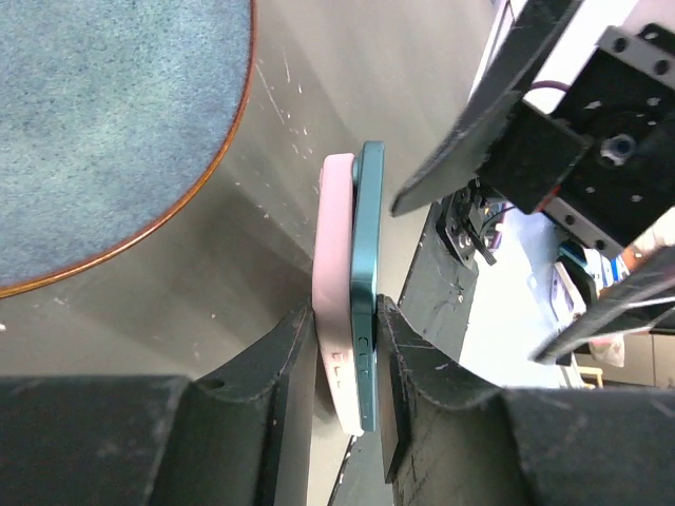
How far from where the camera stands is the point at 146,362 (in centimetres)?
15.1

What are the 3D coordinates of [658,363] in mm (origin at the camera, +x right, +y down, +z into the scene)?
(2934, 1018, 3786)

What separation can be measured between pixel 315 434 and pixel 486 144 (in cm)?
18.1

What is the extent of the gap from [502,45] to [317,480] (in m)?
0.24

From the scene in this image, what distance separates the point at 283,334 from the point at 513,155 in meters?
0.18

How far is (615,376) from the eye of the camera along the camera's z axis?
3.84 meters

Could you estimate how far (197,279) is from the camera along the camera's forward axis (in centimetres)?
17.0

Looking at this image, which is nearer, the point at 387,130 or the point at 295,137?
the point at 295,137

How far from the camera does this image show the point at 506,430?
0.113ft

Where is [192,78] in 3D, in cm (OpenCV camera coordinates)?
(-5.4, -6.3, 14.7)

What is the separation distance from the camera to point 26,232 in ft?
0.35

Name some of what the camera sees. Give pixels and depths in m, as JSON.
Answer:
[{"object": "teal phone", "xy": [366, 274], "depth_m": 0.118}, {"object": "pink phone case", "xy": [333, 264], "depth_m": 0.122}]

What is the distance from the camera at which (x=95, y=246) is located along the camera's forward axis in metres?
0.11

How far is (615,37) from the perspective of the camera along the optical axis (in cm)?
18.1

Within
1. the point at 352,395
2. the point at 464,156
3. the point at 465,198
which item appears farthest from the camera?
the point at 465,198

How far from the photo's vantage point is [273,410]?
0.209 feet

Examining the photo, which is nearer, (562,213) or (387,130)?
(562,213)

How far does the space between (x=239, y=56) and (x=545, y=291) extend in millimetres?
657
